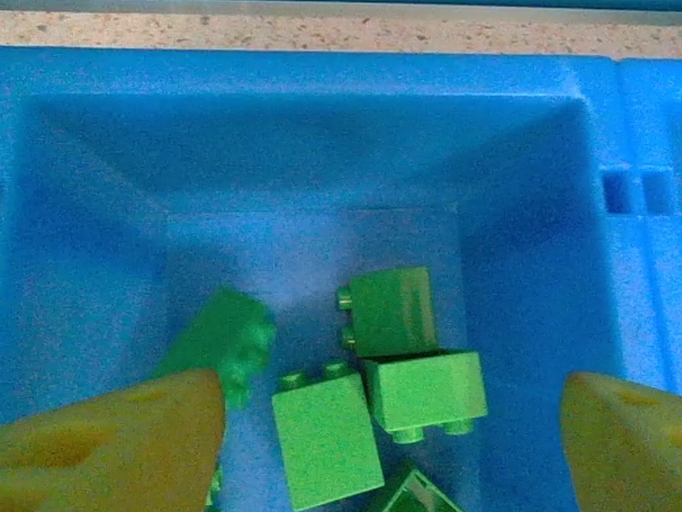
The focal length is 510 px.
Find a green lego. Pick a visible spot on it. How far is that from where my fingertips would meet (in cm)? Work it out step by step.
Where the fingertips would meet: pixel (389, 398), depth ≈ 9.3 cm
Green lego: pixel (325, 431), depth ≈ 17.1 cm
Forward = object depth - fingertip depth = 17.1 - 9.3 = 7.8 cm
Right of the fingertips ≈ -2.0 cm
Down from the fingertips ≈ 4.0 cm
Distance = sqrt(forward^2 + right^2 + down^2) = sqrt(7.8^2 + (-2.0)^2 + 4.0^2) = 9.0 cm
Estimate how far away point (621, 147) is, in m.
0.125
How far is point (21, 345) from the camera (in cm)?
10.8
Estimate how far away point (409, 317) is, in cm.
18.7
